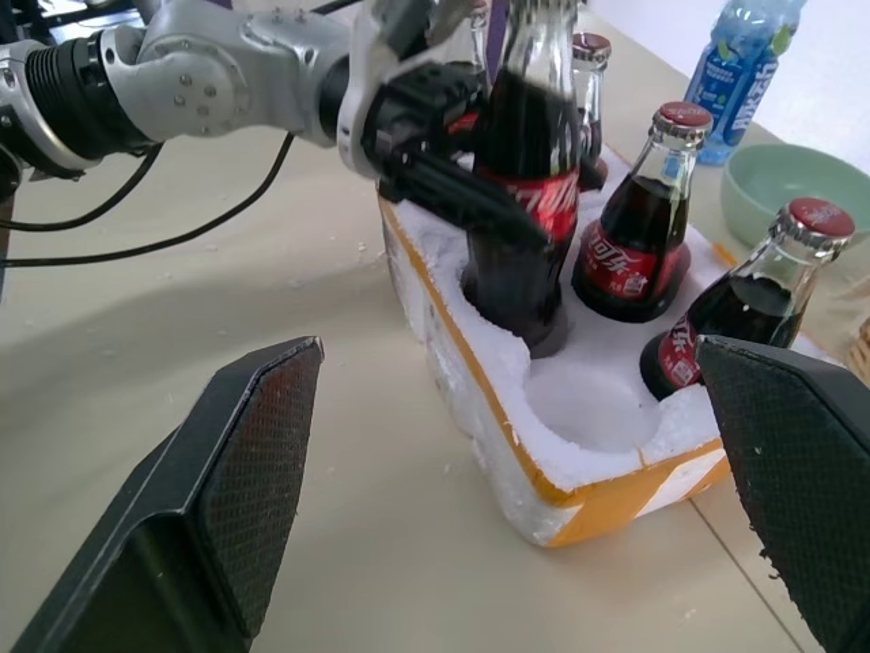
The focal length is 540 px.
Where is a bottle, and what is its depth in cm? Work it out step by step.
Pixel: (632, 261)
Edge pixels: (605, 314), (702, 109)
Apparent span = sqrt((702 - 605)^2 + (314 - 109)^2) = 227 px
Actual span: about 12.3 cm
Distance = focal length * actual span / apparent span = 540 * 12.3 / 227 = 29.3 cm
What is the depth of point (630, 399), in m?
0.29
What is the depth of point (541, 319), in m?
0.30
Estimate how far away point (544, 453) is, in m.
0.23
